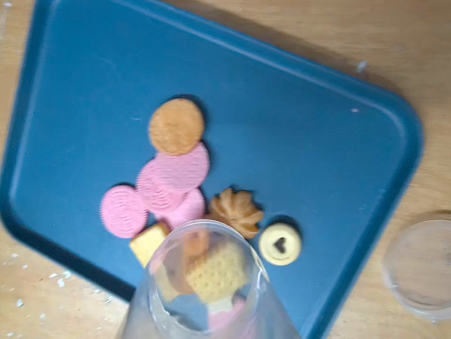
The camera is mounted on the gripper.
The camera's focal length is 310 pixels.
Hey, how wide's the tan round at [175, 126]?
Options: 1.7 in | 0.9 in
1.7 in

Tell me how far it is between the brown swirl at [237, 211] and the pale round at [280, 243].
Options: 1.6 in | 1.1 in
1.6 in

